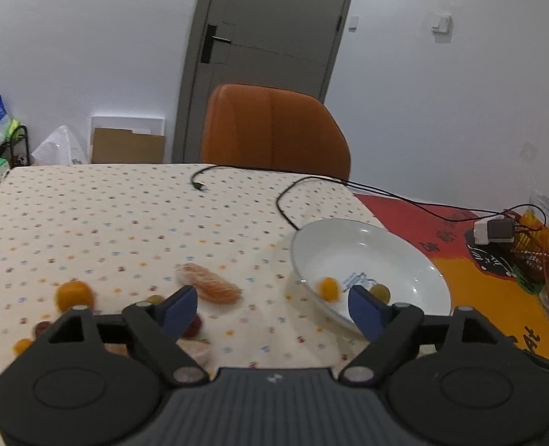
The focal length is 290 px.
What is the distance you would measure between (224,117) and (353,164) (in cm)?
97.1

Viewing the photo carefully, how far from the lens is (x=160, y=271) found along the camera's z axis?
0.921ft

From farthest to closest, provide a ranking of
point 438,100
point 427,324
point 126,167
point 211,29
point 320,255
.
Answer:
point 211,29 → point 438,100 → point 126,167 → point 320,255 → point 427,324

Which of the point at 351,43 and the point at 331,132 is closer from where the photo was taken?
the point at 331,132

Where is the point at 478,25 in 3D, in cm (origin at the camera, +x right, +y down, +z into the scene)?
(69.4, -66.9, 62.6)

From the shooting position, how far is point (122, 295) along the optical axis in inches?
9.43

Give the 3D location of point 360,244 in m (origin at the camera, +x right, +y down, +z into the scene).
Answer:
(0.115, 0.029, 0.378)

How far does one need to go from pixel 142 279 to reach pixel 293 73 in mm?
1589

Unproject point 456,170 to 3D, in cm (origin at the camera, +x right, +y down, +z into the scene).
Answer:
(61.0, -17.5, 82.3)

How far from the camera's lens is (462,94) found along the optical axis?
0.763 m

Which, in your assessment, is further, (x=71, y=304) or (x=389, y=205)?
(x=389, y=205)

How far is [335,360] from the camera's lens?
23.5 centimetres

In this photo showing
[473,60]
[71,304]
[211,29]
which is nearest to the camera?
[71,304]

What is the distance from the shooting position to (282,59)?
4.825 feet

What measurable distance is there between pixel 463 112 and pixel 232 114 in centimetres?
75.8

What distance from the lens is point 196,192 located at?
0.437 m

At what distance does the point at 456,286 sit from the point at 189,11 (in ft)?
5.351

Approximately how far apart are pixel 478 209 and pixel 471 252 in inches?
13.93

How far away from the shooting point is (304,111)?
2.434 feet

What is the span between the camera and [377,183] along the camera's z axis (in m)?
1.234

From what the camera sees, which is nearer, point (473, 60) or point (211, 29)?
point (473, 60)

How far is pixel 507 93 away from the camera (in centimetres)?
59.1

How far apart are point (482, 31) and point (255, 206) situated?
964mm
